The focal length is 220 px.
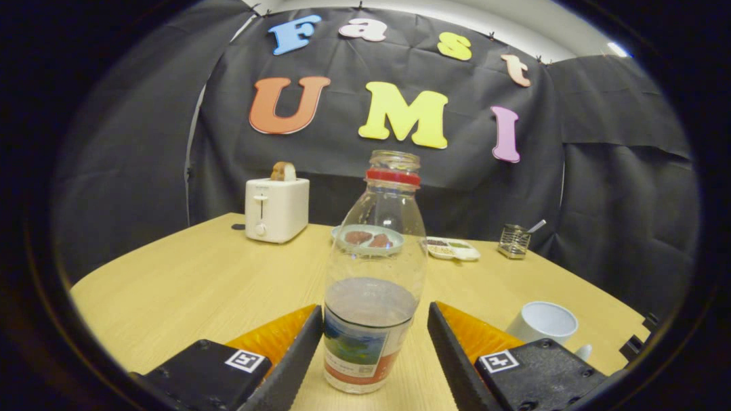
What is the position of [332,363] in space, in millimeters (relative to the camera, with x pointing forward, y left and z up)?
(123, 27, -133)

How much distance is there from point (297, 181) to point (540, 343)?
1.903 feet

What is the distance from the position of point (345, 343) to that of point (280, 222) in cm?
42.6

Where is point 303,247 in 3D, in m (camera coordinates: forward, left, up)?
(0.504, 0.149, -0.112)

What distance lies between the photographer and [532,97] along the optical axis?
2.629 ft

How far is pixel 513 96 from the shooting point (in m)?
0.81

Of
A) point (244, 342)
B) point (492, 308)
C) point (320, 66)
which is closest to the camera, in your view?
point (244, 342)

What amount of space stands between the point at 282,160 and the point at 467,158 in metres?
0.74

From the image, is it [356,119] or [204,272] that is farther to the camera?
[356,119]

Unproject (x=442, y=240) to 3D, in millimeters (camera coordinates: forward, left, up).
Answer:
(706, -257, -133)

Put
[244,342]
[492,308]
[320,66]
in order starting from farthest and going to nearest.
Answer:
[320,66], [492,308], [244,342]

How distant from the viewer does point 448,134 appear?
0.84 m

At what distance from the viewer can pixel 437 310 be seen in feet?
0.40

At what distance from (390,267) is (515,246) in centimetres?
70.7

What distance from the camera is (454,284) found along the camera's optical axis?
42.1 centimetres

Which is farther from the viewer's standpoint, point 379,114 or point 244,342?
point 379,114

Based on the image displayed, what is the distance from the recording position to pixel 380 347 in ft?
0.36

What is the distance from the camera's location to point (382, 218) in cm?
11.4

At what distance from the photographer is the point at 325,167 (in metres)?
0.82

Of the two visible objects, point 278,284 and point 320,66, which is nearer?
point 278,284

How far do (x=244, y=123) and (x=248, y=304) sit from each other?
819 millimetres

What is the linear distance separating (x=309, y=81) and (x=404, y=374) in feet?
3.38

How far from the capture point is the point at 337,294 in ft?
0.38
